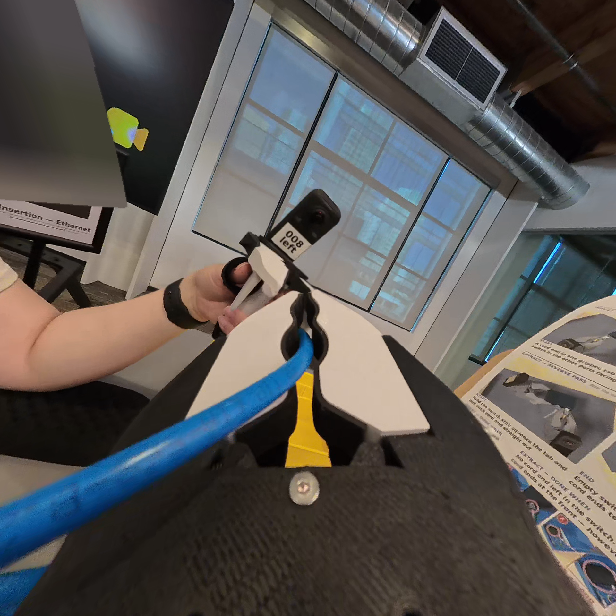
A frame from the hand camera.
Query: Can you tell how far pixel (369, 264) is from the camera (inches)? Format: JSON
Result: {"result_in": 125.5}
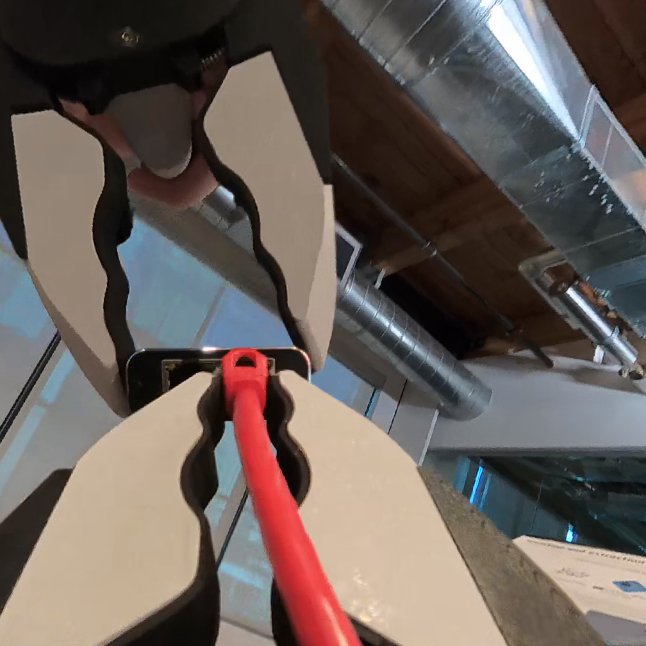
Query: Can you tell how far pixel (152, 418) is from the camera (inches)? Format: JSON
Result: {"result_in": 4.0}
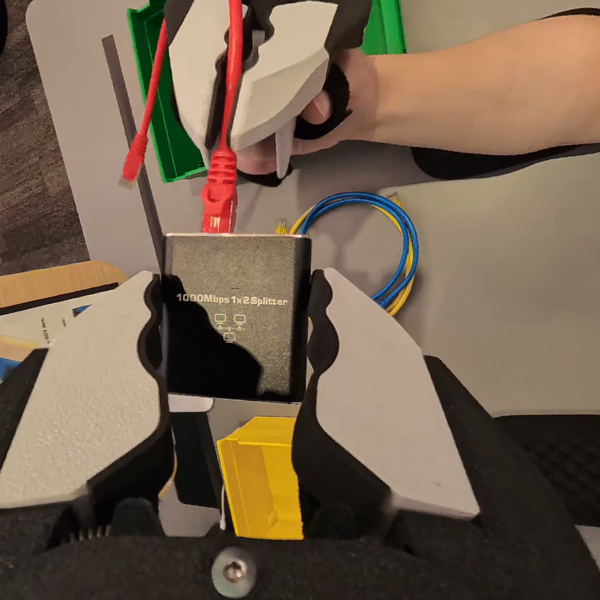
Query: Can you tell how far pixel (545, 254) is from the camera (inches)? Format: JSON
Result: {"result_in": 18.4}
